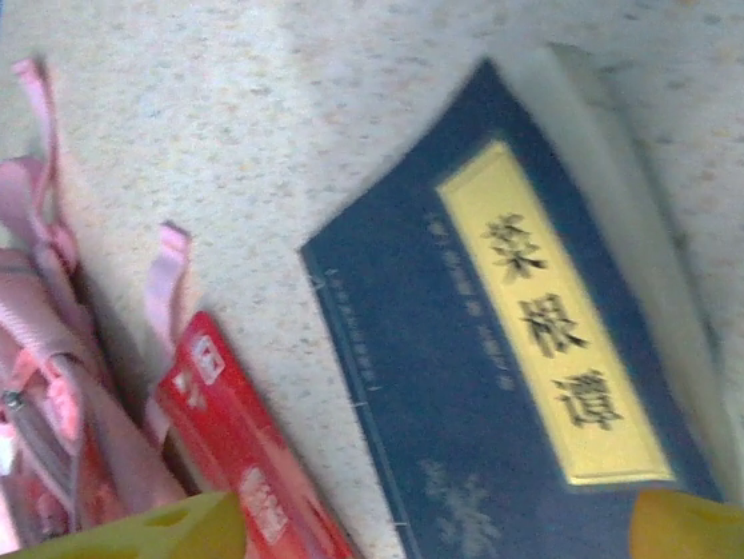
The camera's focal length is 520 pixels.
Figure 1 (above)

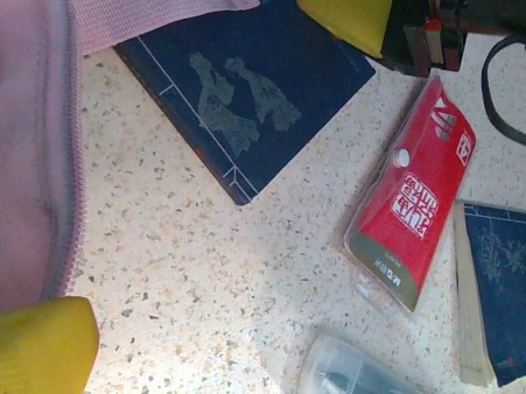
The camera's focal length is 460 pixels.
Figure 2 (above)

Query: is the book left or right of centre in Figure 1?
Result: Right
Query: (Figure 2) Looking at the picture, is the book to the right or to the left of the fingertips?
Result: Right
